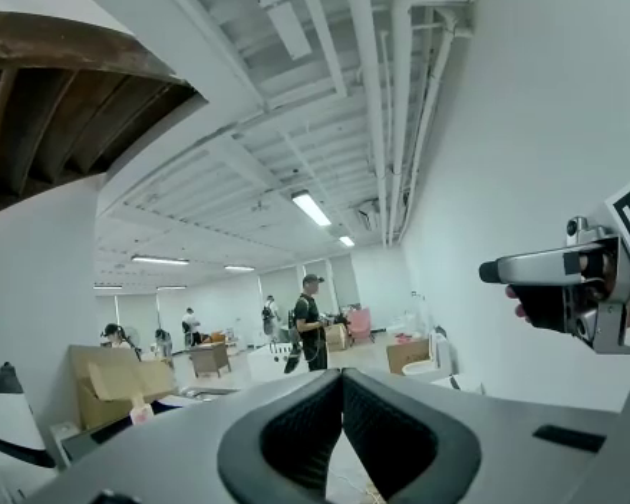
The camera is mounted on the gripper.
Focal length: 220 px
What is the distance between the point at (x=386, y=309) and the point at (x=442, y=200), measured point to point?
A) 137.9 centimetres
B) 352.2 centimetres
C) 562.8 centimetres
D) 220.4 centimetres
B
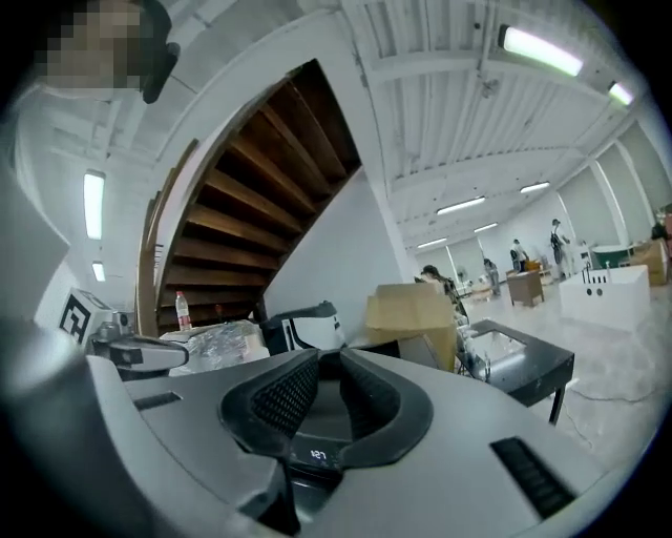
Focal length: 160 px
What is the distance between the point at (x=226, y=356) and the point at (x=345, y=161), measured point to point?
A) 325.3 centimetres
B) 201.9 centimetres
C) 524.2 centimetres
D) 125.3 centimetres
B
